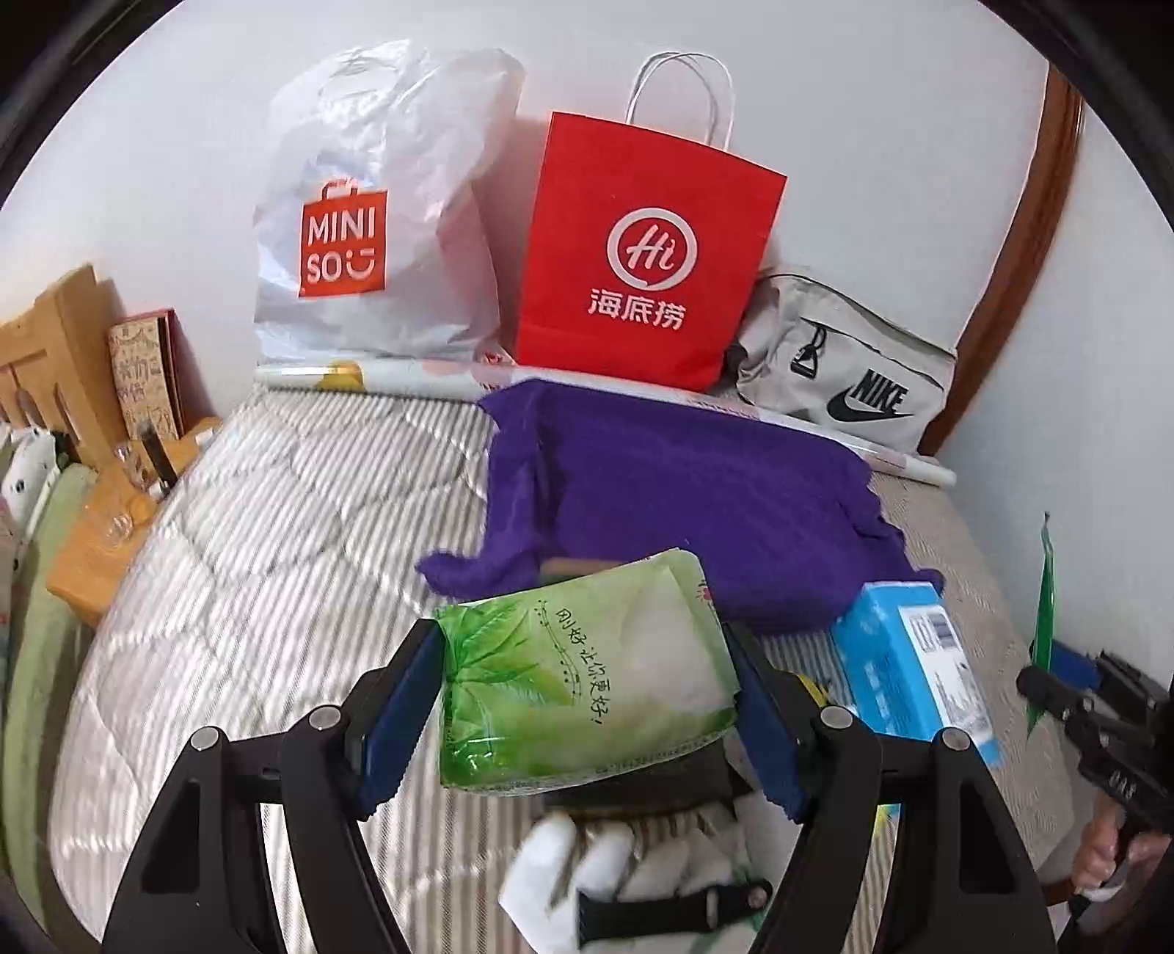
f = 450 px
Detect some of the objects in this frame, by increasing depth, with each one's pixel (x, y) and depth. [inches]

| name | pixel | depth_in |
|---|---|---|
| white glove | [696, 861] | 6.8 |
| blue box | [908, 672] | 8.3 |
| white plastic bag | [370, 240] | 11.3 |
| purple cloth | [786, 528] | 14.1 |
| red paper bag | [646, 246] | 14.3 |
| white Nike bag | [814, 354] | 17.0 |

